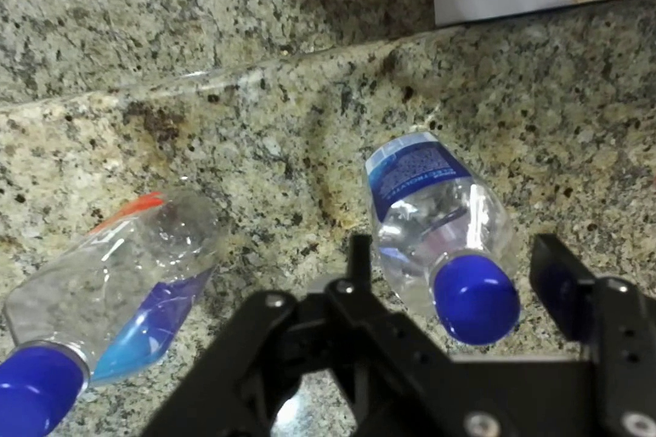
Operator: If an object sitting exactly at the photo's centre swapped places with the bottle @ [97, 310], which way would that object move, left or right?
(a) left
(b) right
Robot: (a)
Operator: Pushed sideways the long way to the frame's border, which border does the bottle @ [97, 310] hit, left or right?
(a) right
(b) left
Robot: (a)
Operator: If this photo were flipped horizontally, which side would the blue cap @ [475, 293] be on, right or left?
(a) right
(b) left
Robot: (b)
